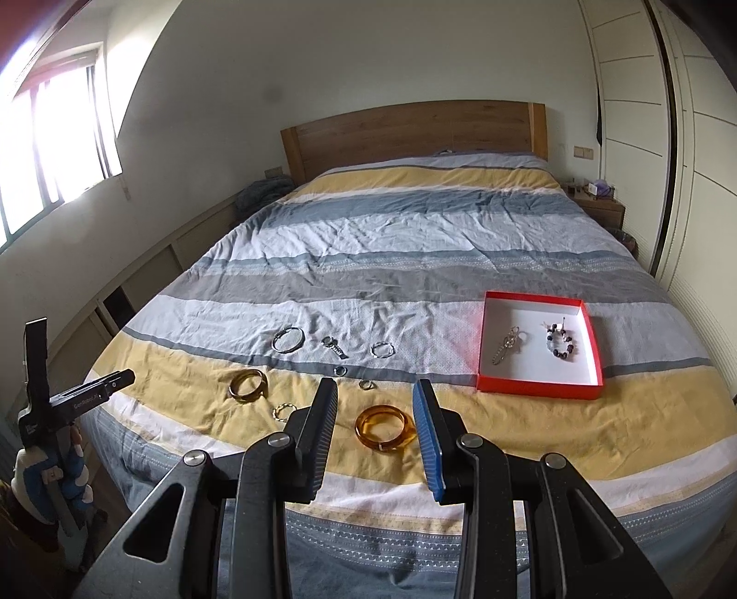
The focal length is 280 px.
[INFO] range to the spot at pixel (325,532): 10 in
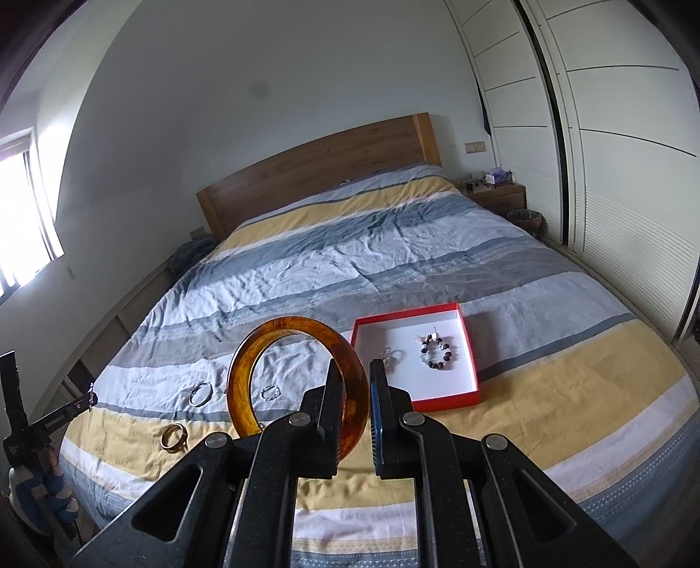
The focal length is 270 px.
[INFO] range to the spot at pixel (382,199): 57 in
